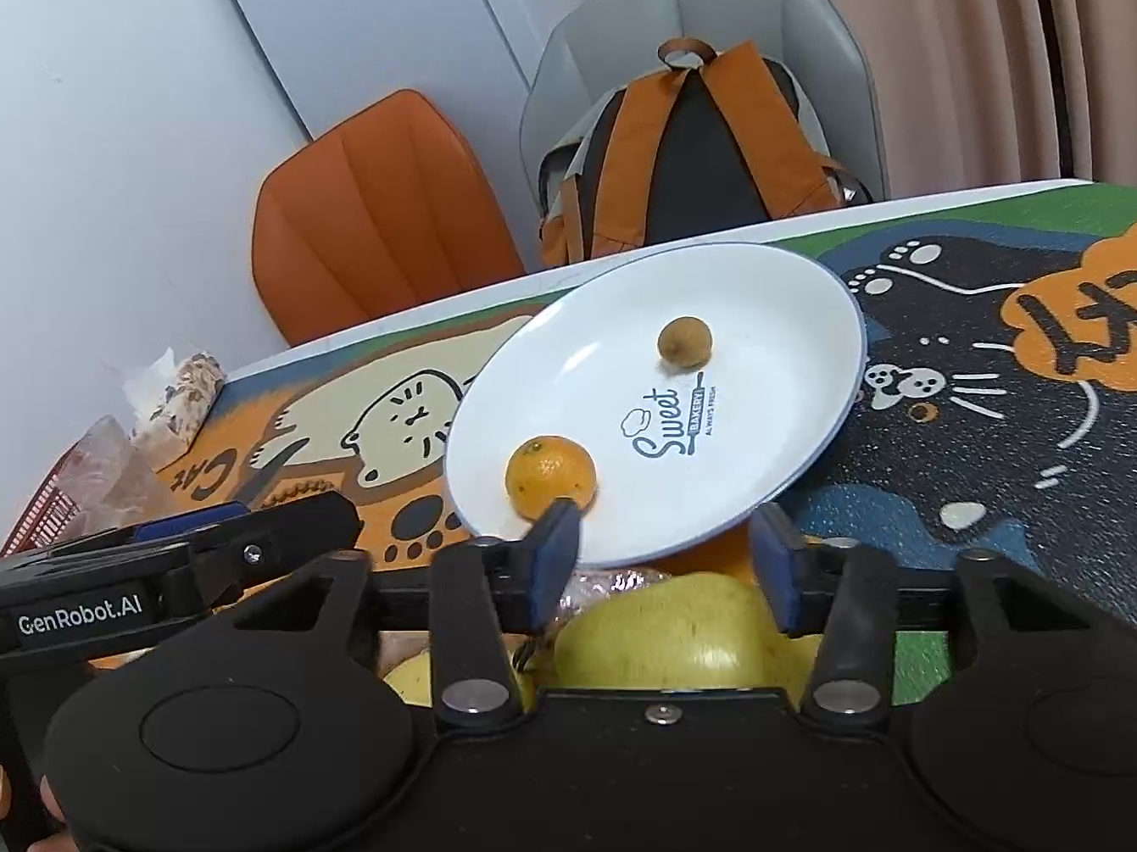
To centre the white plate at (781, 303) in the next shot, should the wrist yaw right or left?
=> Right.
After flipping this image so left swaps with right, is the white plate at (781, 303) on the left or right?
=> Left.
